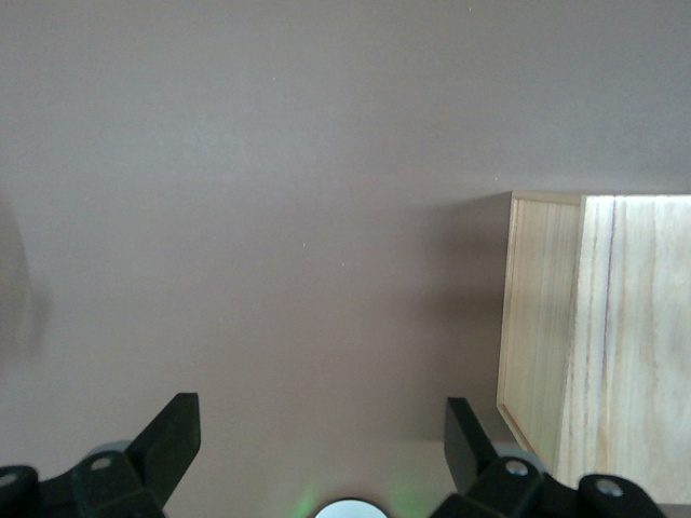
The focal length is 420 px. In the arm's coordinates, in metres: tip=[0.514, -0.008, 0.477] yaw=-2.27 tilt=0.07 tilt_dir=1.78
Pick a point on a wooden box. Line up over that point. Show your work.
Wooden box: pixel (594, 393)
Going straight down, the gripper lands at: (355, 260)
Gap right in the picture ~ 0.259 m
Gap up in the picture ~ -0.120 m
Picture right, in the arm's axes = (cos(yaw), sin(yaw)) = (cos(-2.27), sin(-2.27)) = (-0.644, -0.765)
Picture up, in the arm's axes = (-sin(yaw), cos(yaw)) = (0.765, -0.644)
Move = gap right * picture right + gap up * picture up = 0.259 * (-0.644, -0.765) + (-0.120) * (0.765, -0.644) = (-0.259, -0.121) m
Target = tip + move = (0.514, -0.008) + (-0.259, -0.121) = (0.255, -0.129) m
Distance to move = sqrt((-0.259)**2 + (-0.121)**2) = 0.286 m
Lined up to begin with (within 0.02 m)? 0.286 >= 0.02, so no
